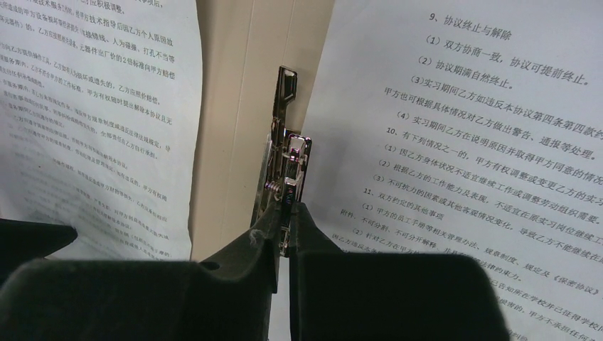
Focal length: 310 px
depth at the silver metal clip located at (291, 152) (centimetres) = 15.4
depth at the spot at pixel (555, 38) (centimetres) = 11.1
depth at the spot at pixel (587, 265) (centimetres) = 13.5
depth at the spot at pixel (572, 134) (centimetres) = 12.0
depth at the spot at pixel (187, 312) (centimetres) = 3.5
depth at the spot at pixel (343, 61) (centimetres) = 13.8
the spot at pixel (312, 72) distance from lens (centimetres) = 14.5
direct distance the silver metal clip located at (291, 152)–the spot at pixel (587, 265) (centimetres) = 14.3
